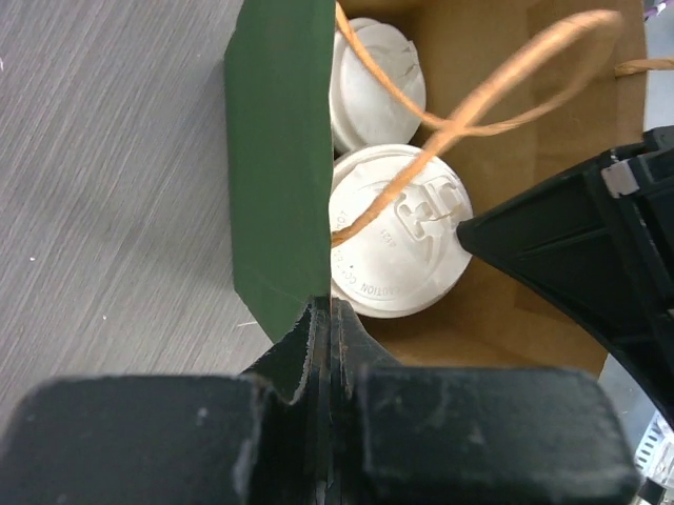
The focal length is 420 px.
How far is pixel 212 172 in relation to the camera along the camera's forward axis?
1.209 ft

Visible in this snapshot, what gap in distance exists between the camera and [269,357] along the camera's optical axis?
0.297ft

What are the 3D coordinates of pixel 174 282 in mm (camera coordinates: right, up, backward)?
(-147, -25, -370)

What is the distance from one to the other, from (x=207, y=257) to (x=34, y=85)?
7.46 inches

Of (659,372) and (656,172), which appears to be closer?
(656,172)

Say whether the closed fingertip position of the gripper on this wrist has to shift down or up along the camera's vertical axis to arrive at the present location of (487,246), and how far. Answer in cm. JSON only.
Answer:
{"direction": "up", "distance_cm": 2.2}

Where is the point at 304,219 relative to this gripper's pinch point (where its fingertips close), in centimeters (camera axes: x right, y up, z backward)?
(-1.0, 3.3, -1.8)

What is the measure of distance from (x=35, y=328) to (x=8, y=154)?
0.143m

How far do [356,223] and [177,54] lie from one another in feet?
0.873

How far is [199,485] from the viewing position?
29 millimetres

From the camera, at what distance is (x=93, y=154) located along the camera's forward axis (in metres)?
0.339

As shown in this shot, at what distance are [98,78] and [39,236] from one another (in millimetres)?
138

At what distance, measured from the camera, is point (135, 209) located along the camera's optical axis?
353mm

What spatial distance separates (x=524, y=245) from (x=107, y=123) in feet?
1.096

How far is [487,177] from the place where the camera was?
233mm

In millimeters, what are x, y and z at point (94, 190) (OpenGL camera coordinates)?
(-204, 53, -343)

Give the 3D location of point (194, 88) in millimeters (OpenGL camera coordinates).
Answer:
(-124, 144, -356)

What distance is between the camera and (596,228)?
0.141 meters

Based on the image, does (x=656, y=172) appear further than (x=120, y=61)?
No

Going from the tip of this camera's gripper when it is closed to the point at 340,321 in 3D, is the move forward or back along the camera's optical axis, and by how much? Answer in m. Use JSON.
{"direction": "back", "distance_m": 0.034}

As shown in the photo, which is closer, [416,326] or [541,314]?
[541,314]

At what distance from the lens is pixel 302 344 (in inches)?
3.84

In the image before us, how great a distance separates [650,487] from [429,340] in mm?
568

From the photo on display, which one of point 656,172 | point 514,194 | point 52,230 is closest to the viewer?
point 656,172

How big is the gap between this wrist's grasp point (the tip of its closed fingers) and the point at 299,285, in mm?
31

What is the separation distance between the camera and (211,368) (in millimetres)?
388

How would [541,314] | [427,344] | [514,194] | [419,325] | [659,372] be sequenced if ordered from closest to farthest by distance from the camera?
[659,372]
[541,314]
[514,194]
[427,344]
[419,325]
